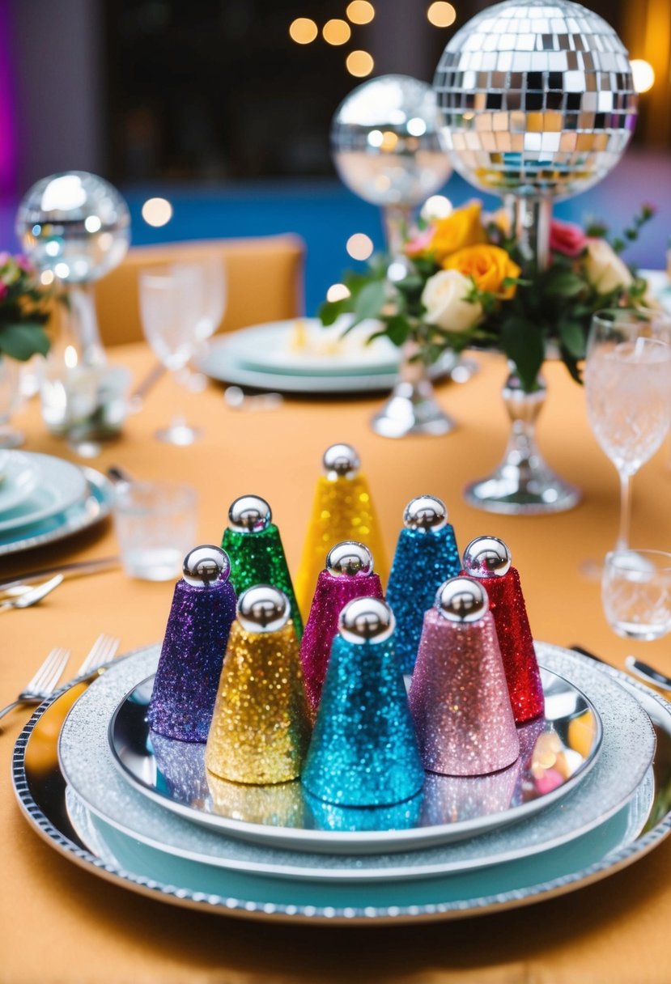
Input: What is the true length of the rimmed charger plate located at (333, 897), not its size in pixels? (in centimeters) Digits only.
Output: 29.9
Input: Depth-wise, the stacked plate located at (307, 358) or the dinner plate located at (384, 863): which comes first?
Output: dinner plate
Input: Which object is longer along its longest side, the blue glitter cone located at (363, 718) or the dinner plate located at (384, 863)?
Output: dinner plate
